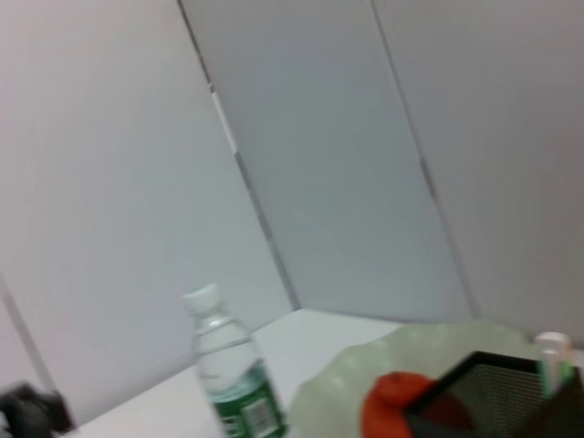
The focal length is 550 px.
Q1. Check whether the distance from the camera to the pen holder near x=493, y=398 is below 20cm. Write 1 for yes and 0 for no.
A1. 0

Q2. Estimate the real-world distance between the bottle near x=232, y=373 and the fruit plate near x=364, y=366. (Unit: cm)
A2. around 14.4cm

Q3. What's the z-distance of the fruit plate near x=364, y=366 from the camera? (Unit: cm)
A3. around 56.3cm

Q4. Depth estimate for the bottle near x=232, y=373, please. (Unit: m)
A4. around 0.493m

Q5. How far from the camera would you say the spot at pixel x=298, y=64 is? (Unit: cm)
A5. around 72.8cm

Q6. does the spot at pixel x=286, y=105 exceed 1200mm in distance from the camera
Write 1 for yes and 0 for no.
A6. 0

